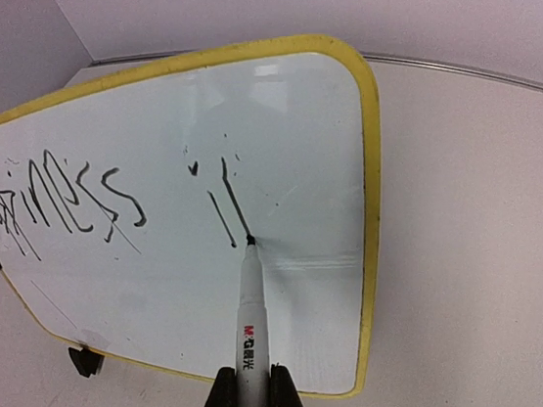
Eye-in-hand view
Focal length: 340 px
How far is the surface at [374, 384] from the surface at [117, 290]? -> Just about 19.0 centimeters.
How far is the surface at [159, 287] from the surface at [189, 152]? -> Just about 8.8 centimeters.
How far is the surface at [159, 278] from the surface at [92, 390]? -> Just about 19.3 centimeters.
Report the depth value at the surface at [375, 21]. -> Estimated at 41.7 centimeters.
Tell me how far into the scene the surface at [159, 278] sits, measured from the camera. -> The camera is 16.8 centimeters from the surface at [159, 278].
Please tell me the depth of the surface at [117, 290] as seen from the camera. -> About 18.7 centimeters from the camera.
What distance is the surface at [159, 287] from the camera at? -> Depth: 17.3 centimeters.
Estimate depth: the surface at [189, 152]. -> About 12.2 centimeters from the camera.
